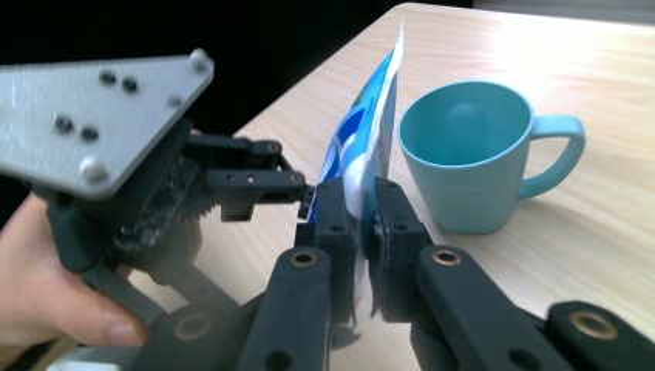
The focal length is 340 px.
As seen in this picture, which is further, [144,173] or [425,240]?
[144,173]

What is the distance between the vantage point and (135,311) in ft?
0.413

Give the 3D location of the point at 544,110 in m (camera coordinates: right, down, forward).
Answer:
(0.218, -0.075, 0.334)

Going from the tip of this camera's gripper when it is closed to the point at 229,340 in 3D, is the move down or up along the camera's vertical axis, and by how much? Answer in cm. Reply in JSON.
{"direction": "down", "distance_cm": 1.9}

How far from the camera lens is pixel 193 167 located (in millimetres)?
159

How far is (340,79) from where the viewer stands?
0.521 m

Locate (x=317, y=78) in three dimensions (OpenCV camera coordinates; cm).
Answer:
(-1.6, -17.6, 55.2)

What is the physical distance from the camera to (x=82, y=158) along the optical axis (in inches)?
4.16

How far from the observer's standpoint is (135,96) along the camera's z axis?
0.396ft

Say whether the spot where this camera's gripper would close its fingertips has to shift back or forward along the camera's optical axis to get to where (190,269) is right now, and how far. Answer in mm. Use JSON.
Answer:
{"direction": "forward", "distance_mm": 29}

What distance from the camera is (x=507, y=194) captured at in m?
0.238

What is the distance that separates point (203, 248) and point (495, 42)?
0.448 metres

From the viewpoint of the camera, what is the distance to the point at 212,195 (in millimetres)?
165

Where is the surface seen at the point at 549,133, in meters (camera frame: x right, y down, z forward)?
(0.141, -0.033, 0.212)

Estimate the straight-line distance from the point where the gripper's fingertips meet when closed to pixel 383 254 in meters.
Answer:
0.032

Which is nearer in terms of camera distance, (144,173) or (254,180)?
(144,173)

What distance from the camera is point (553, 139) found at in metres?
0.312

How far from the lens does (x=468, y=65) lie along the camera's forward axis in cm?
42.0

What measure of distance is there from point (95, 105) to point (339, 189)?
0.087 m

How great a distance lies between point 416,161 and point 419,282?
164mm

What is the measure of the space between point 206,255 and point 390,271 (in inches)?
14.08

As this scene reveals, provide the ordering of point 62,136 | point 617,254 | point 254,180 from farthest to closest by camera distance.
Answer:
point 617,254
point 254,180
point 62,136

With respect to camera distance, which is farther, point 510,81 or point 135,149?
point 510,81

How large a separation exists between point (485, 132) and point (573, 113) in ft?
0.390

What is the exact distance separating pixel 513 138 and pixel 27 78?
27.8 centimetres

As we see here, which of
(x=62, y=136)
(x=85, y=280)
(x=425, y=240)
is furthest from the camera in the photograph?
(x=85, y=280)

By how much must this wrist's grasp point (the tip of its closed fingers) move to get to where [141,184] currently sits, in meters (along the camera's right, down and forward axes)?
(-0.082, -0.007, 0.019)
